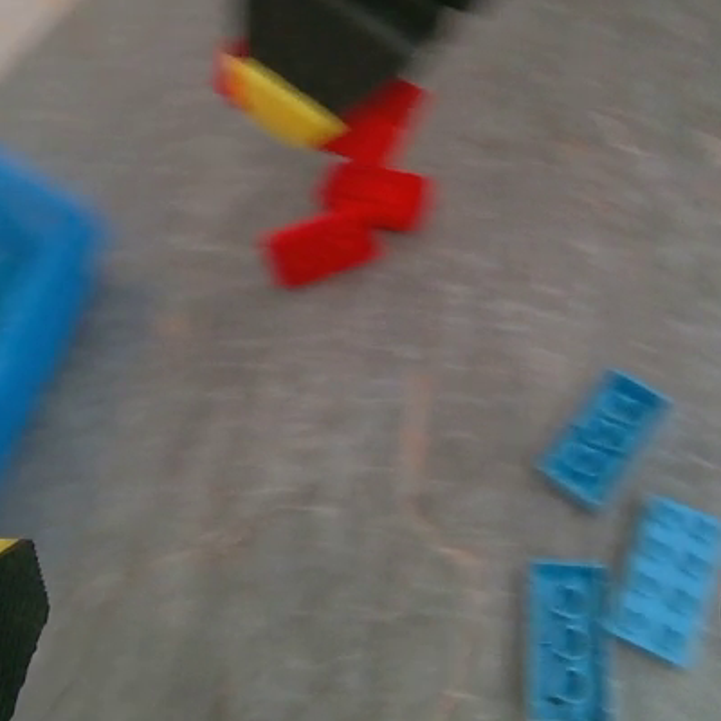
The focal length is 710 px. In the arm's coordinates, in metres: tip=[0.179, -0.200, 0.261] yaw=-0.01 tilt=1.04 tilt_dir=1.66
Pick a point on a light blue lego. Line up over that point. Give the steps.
Light blue lego: pixel (676, 561)
Where the gripper would land: (495, 708)
Error right in the picture: about 0.082 m
Error up in the picture: about 0.053 m
Picture right, in the arm's axes = (cos(yaw), sin(yaw)) = (cos(-0.01), sin(-0.01)) = (1.000, -0.010)
Picture up, in the arm's axes = (-sin(yaw), cos(yaw)) = (0.010, 1.000)
Move = error right * picture right + error up * picture up = 0.082 * (1.000, -0.010) + 0.053 * (0.010, 1.000) = (0.083, 0.052) m
New position = tip + move = (0.179, -0.200) + (0.083, 0.052) = (0.262, -0.148) m
Distance to move = sqrt(0.083^2 + 0.052^2) = 0.098 m
Lined up before the move (within 0.02 m)? 0.098 >= 0.02, so no
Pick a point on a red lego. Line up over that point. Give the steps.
Red lego: pixel (327, 246)
Where the gripper would land: (495, 708)
Error right in the picture: about -0.077 m
Error up in the picture: about 0.245 m
Picture right, in the arm's axes = (cos(yaw), sin(yaw)) = (cos(-0.01), sin(-0.01)) = (1.000, -0.010)
Picture up, in the arm's axes = (-sin(yaw), cos(yaw)) = (0.010, 1.000)
Move = error right * picture right + error up * picture up = -0.077 * (1.000, -0.010) + 0.245 * (0.010, 1.000) = (-0.075, 0.246) m
New position = tip + move = (0.179, -0.200) + (-0.075, 0.246) = (0.104, 0.046) m
Distance to move = sqrt((-0.075)^2 + 0.246^2) = 0.257 m
Lined up before the move (within 0.02 m)? 0.257 >= 0.02, so no
